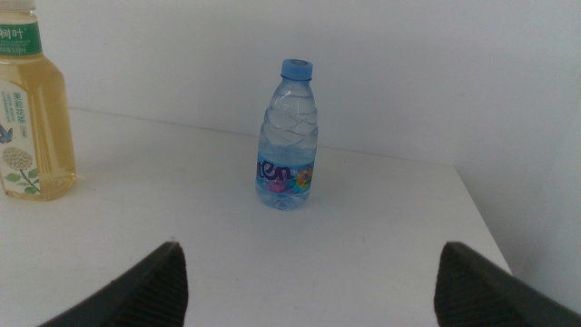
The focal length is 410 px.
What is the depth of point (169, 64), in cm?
62.2
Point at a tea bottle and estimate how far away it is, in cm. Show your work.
Position in the image: (32, 108)
Endpoints: (38, 25), (38, 200)
Span in the image = 200 - 25 = 175 px
Real span ≈ 17.3 cm
Depth = focal length × real span / span in the image = 410 × 17.3 / 175 = 40.5 cm
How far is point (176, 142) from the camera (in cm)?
59.7
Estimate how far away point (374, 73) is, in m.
0.596
